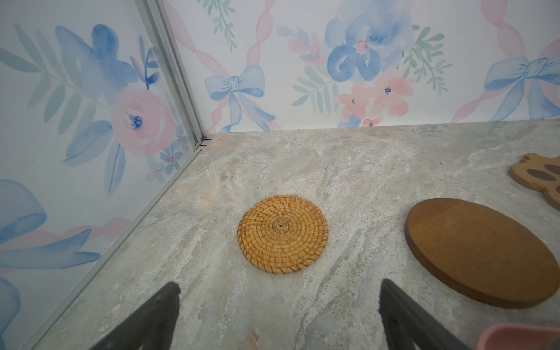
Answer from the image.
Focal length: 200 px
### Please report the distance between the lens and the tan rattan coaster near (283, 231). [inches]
9.1 in

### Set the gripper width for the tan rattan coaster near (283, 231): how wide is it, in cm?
10.5 cm

